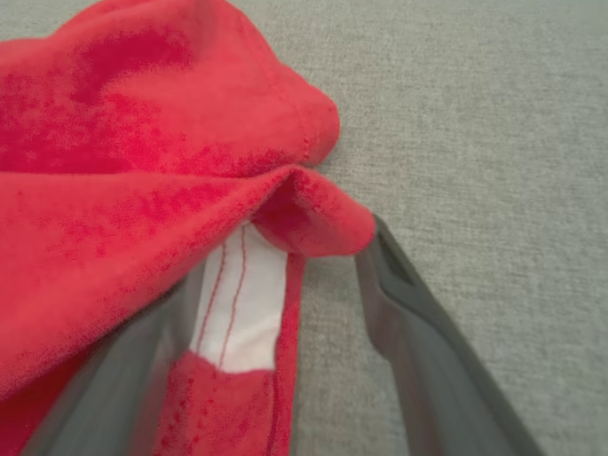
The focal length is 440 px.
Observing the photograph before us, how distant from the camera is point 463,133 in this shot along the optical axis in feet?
0.499

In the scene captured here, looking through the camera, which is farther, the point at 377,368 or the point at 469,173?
the point at 469,173

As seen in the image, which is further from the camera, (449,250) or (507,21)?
(507,21)

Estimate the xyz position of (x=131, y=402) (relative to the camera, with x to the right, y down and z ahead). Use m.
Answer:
(-0.027, 0.027, 0.068)

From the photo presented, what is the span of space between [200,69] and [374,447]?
11.7 centimetres

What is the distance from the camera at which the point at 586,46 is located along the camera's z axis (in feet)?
0.609

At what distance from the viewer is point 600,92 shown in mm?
167

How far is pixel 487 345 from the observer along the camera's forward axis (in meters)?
0.112

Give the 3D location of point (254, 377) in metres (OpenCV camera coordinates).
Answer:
(-0.012, 0.035, 0.105)

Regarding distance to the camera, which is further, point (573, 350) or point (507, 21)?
point (507, 21)

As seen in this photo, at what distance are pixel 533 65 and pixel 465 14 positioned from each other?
46 mm

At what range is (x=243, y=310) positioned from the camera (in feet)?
0.368

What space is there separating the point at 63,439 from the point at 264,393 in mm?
52

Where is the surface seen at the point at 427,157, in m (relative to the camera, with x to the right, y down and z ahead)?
(0.040, -0.023, 0.145)

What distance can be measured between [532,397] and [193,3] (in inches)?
5.79

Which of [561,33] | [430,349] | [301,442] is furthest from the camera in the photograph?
[561,33]

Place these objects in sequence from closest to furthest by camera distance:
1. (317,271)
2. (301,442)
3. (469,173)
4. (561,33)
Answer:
(301,442), (317,271), (469,173), (561,33)

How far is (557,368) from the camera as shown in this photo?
110 mm

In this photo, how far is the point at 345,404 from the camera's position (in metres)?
0.104

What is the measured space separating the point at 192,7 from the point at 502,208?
11.7cm

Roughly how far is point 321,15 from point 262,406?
17.5 cm

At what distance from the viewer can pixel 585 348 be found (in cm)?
11.2

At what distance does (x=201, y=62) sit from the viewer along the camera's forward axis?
0.460 feet
